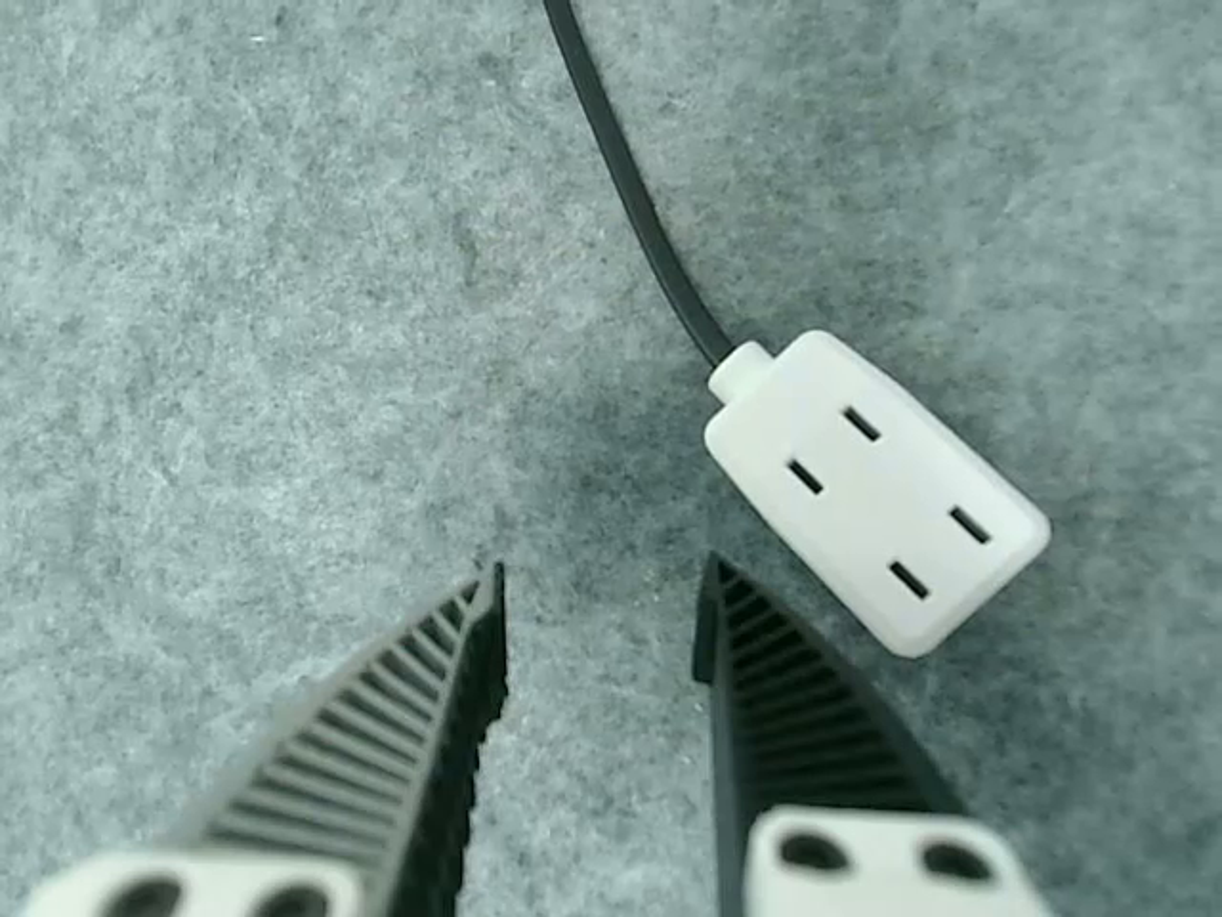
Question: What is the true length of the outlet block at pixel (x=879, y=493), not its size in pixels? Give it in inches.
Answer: 2.2 inches

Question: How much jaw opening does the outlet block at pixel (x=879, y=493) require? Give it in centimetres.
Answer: 2.9 centimetres

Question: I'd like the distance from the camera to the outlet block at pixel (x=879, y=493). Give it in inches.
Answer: 5.1 inches

